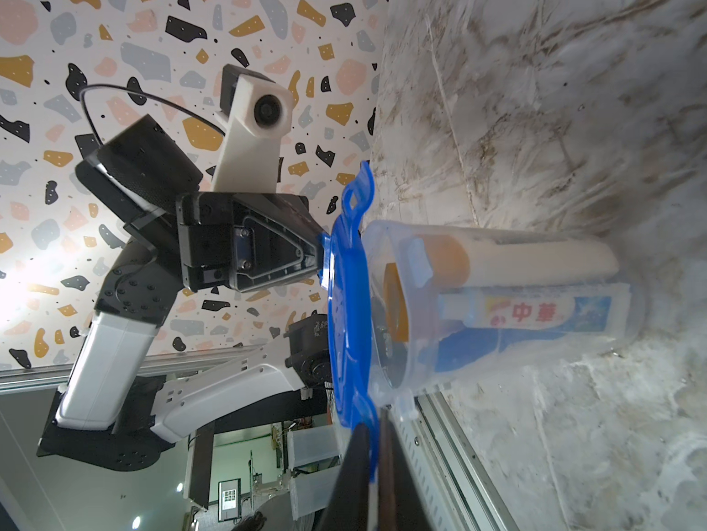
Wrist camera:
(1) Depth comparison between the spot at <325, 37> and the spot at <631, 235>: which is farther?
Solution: spot at <325, 37>
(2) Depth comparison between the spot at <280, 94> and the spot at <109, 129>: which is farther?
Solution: spot at <109, 129>
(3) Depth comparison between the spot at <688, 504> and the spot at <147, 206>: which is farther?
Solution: spot at <147, 206>
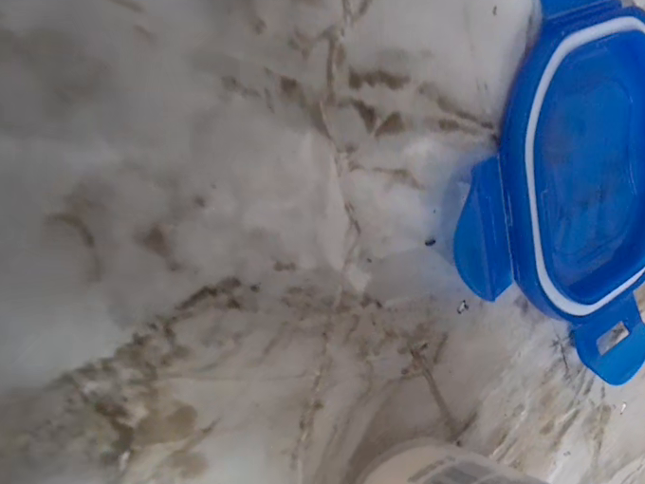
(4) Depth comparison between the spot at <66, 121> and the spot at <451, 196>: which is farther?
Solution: spot at <451, 196>
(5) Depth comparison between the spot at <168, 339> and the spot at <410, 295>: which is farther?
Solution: spot at <410, 295>
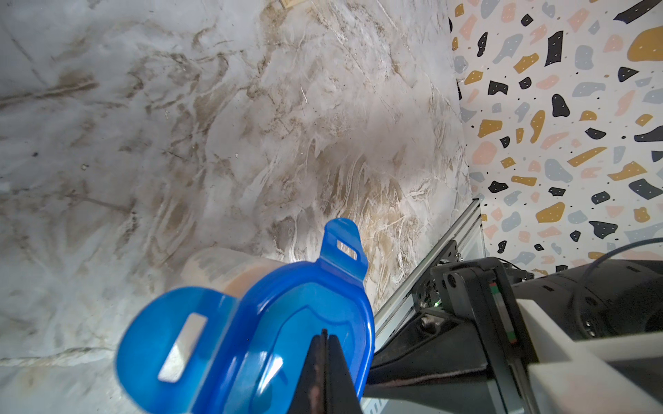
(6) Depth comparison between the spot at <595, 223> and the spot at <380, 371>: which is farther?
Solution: spot at <595, 223>
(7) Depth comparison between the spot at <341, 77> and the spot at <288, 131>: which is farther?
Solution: spot at <341, 77>
